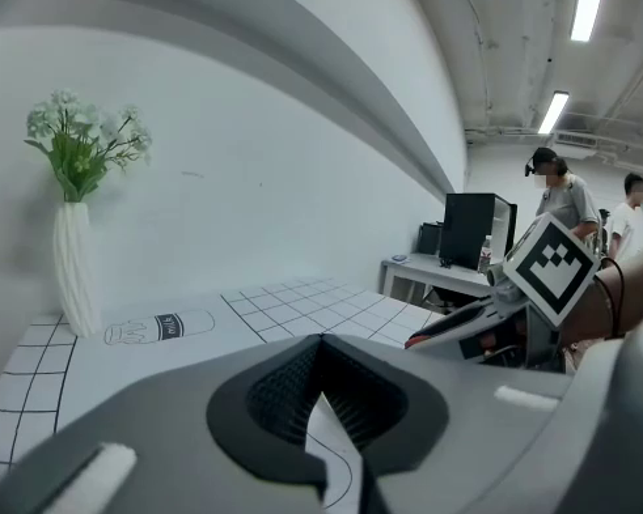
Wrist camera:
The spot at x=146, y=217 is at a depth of 30.2cm.
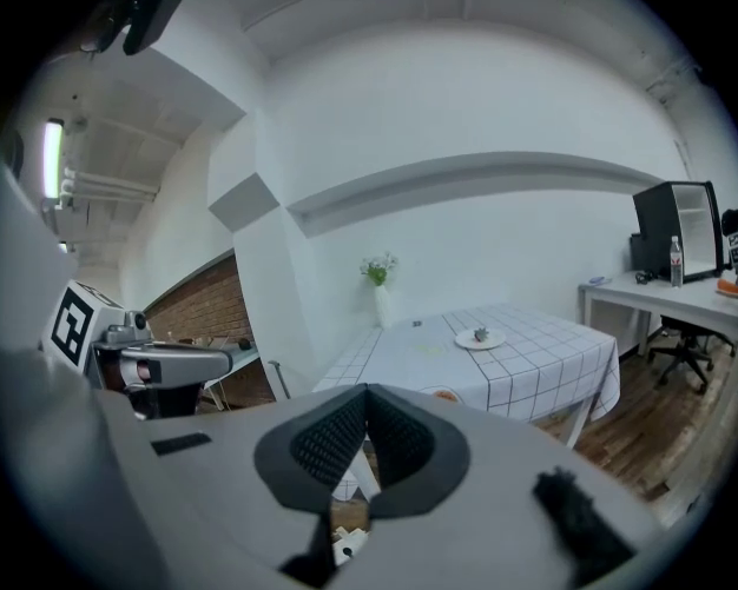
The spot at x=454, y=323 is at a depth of 68.9cm.
